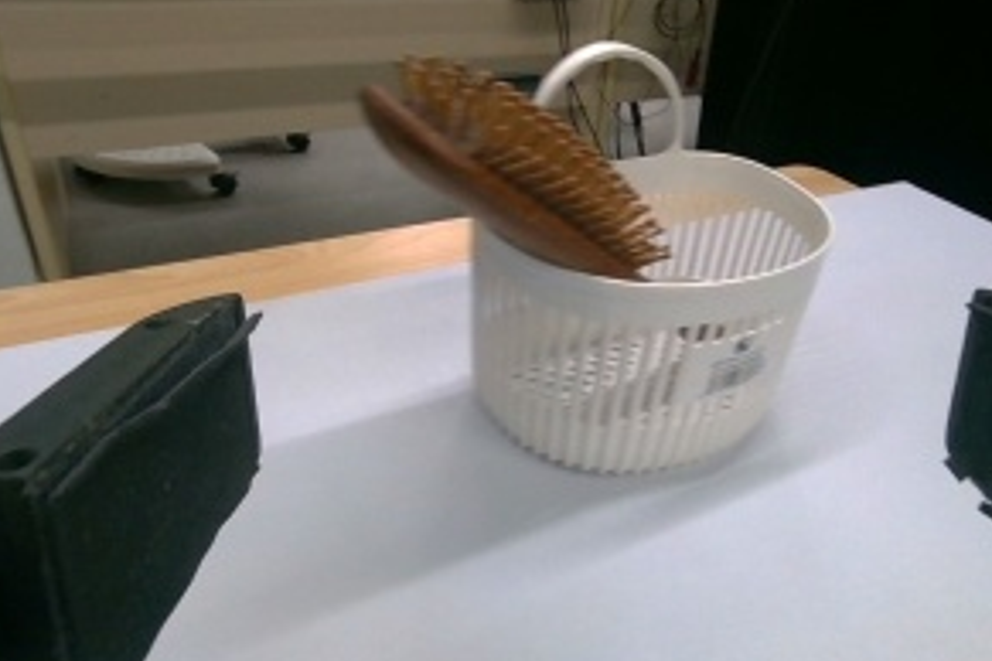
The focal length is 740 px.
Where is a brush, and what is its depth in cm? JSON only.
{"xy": [475, 137], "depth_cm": 23.1}
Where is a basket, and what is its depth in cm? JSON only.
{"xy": [628, 369], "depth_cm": 28.0}
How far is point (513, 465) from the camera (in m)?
0.318
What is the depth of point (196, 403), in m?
0.077
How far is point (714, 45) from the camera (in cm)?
149.7
